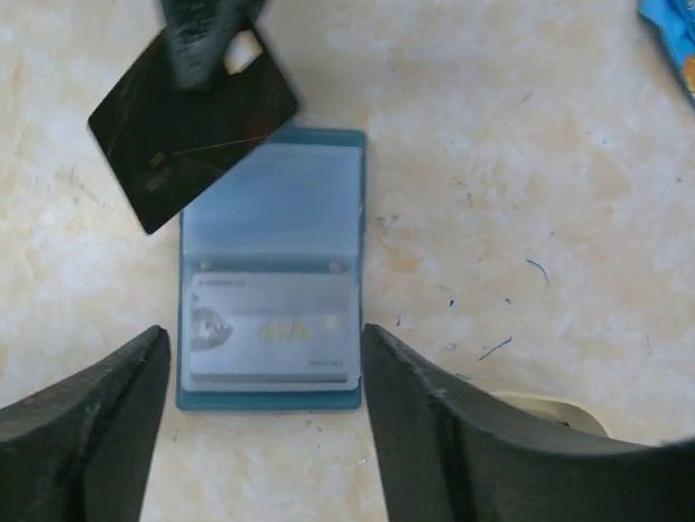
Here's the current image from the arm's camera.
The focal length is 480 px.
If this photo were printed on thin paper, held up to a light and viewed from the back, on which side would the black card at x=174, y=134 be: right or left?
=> Right.
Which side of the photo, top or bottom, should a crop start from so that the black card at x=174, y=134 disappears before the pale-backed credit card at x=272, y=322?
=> Top.
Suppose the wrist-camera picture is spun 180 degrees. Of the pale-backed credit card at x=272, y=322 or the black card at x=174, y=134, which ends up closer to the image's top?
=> The pale-backed credit card.
